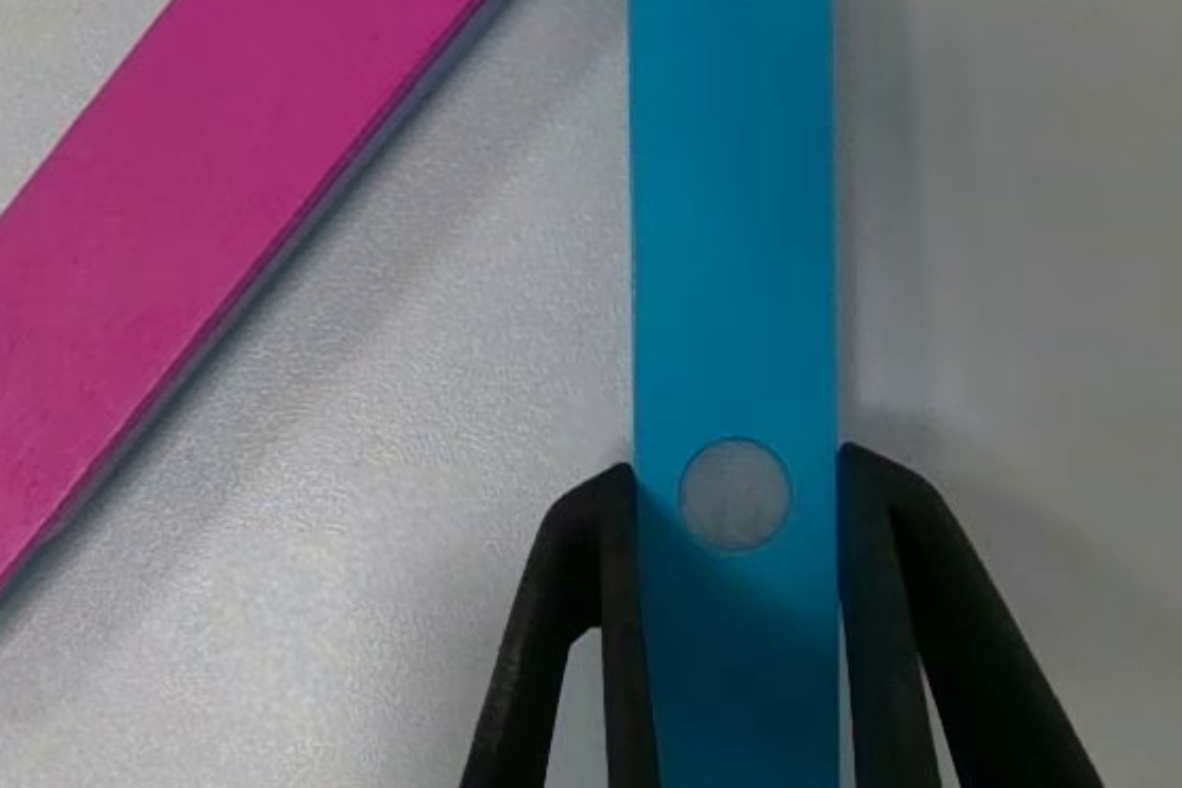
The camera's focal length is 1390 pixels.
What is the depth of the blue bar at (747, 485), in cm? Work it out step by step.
Actual size ≈ 1.8 cm
Edges: (639, 487), (836, 485)
Size in pixels = √((836 - 639)² + (487 - 485)²) = 197 px
Distance = focal length · actual size / size in pixels = 1390 · 1.8 / 197 = 12.7 cm
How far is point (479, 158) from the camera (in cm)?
13.3
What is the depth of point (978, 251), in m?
0.134
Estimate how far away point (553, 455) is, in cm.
13.6
